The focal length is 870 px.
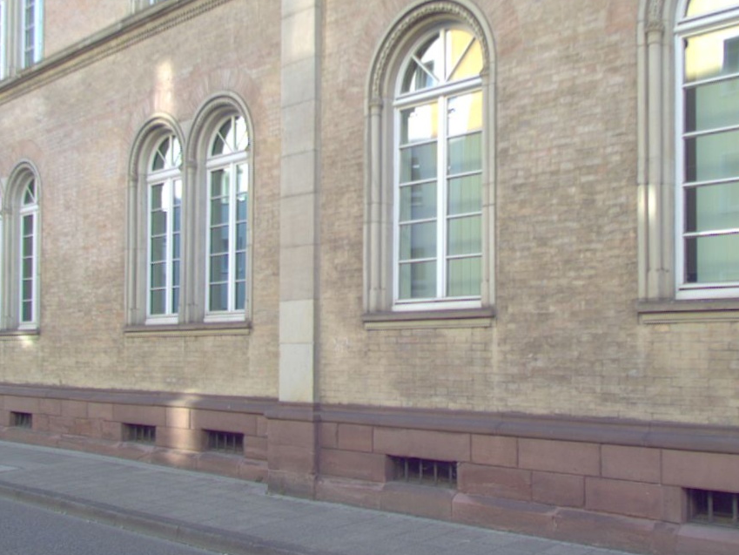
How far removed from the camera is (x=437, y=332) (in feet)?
25.5

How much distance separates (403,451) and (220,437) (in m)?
3.54

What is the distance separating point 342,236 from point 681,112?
3.44m

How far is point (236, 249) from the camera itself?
10765 mm

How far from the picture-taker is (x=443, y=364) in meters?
7.76

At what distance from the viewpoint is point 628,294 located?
657cm

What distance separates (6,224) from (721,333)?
12325mm

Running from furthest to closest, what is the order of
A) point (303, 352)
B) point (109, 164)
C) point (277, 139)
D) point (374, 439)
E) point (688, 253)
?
point (109, 164), point (277, 139), point (303, 352), point (374, 439), point (688, 253)

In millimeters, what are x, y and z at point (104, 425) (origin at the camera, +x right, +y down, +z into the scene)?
(-3732, 2028, 12092)

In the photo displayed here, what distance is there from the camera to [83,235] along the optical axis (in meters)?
13.0

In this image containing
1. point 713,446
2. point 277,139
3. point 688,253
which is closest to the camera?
point 713,446

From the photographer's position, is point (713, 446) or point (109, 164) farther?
point (109, 164)

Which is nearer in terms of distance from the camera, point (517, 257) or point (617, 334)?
point (617, 334)

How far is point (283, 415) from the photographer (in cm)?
883

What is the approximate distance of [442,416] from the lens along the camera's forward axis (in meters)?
7.65

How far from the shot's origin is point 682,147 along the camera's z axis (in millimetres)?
6600

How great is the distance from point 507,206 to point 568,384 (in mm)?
1544

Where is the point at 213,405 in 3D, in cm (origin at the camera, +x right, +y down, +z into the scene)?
(-187, 150, 1039)

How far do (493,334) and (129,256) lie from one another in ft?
21.0

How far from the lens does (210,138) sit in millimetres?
11205

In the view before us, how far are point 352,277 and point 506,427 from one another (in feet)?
7.47

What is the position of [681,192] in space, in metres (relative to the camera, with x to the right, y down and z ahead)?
(2.34, -0.61, 6.56)

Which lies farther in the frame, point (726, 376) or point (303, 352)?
point (303, 352)
